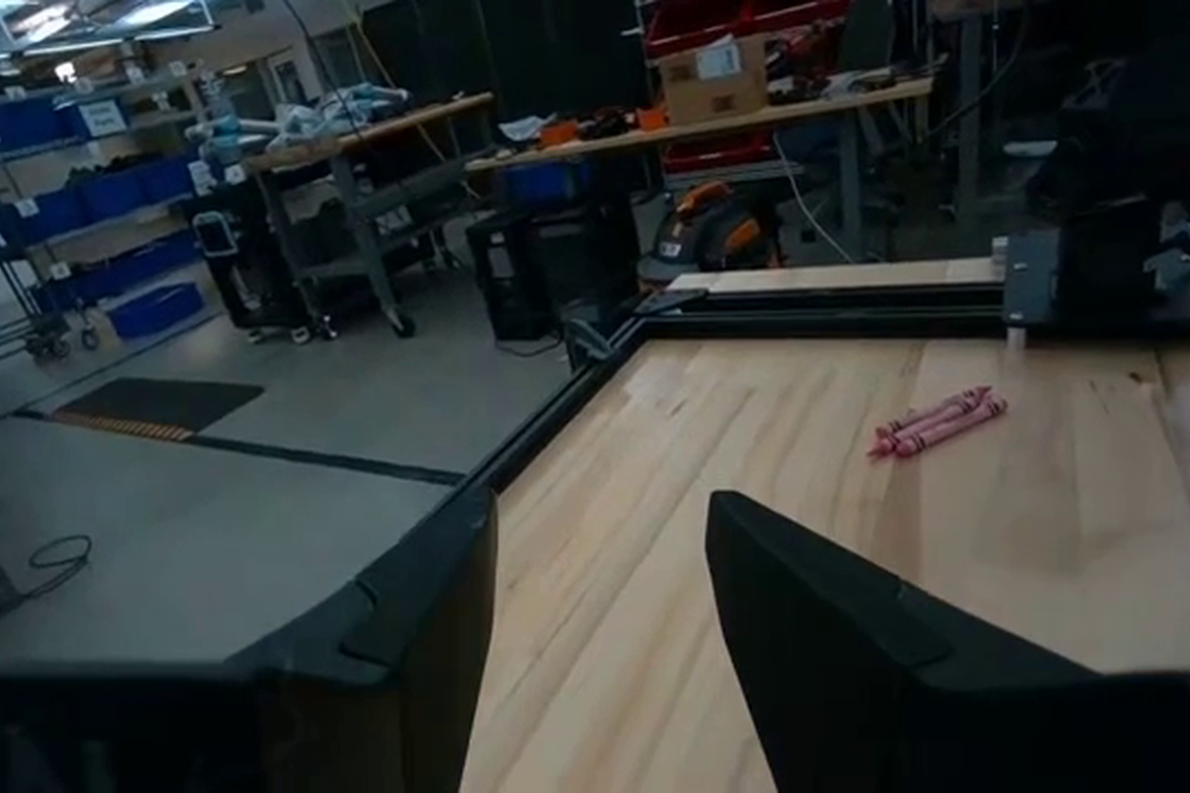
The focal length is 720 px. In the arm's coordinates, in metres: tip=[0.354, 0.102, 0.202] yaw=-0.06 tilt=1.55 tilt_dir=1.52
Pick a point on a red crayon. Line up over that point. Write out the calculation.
Red crayon: pixel (992, 408)
Going straight down, the gripper lands: below the picture
Gap right in the picture ≈ 0.247 m
Gap up in the picture ≈ 0.333 m
Picture right, in the arm's axes = (cos(yaw), sin(yaw)) = (cos(-0.06), sin(-0.06)) = (0.998, -0.060)
Picture up, in the arm's axes = (-sin(yaw), cos(yaw)) = (0.060, 0.998)
Move = gap right × picture right + gap up × picture up = 0.247 × (0.998, -0.060) + 0.333 × (0.060, 0.998) = (0.266, 0.318) m
Goal = tip + move = (0.354, 0.102) + (0.266, 0.318) = (0.620, 0.420) m
Distance to move = √(0.266² + 0.318²) = 0.415 m
Lined up to begin with (within 0.02 m)? 0.415 ≥ 0.02, so no
